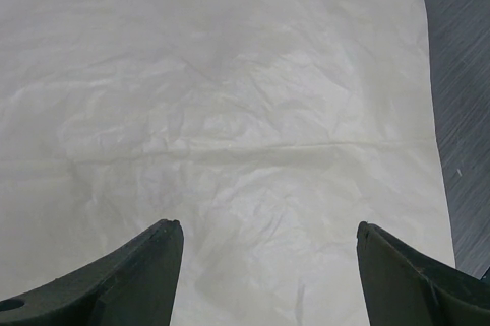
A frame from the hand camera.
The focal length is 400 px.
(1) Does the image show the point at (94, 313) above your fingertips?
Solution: No.
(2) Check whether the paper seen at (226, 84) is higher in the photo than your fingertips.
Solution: Yes.
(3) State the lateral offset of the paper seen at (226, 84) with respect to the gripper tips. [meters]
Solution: 0.04 meters left, more or less.
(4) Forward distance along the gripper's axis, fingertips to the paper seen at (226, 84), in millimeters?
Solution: I'd say 206 millimeters.
